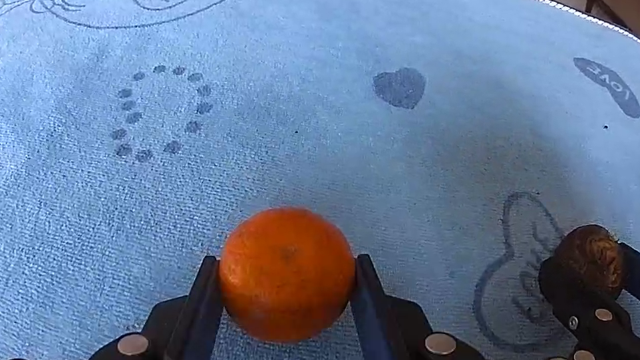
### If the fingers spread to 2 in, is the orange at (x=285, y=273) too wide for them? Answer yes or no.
no

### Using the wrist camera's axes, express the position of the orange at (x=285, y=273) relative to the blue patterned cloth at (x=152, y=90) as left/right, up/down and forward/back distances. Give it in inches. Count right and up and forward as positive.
[2.7, -2.6, -4.0]

